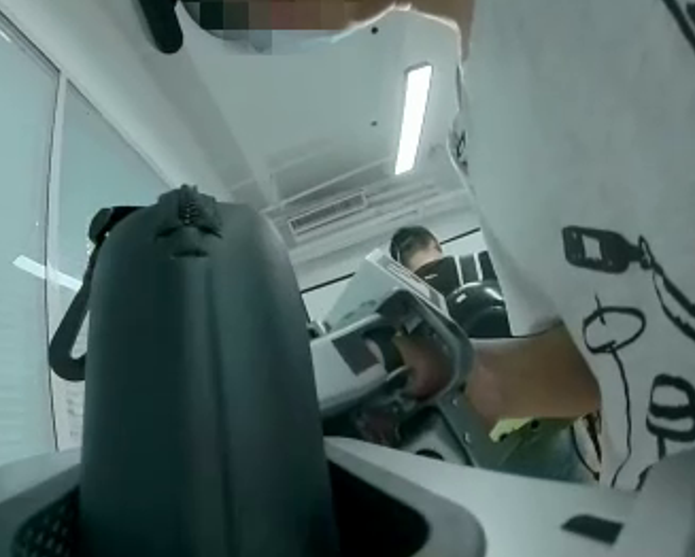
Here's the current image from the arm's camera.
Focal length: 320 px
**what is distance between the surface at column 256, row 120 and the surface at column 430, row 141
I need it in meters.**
Approximately 2.051 meters

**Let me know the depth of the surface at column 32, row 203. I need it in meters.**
Approximately 0.467 meters

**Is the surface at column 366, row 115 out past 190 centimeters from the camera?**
Yes

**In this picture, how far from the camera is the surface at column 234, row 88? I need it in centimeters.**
Approximately 219.1 centimeters

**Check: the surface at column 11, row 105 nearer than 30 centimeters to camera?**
No

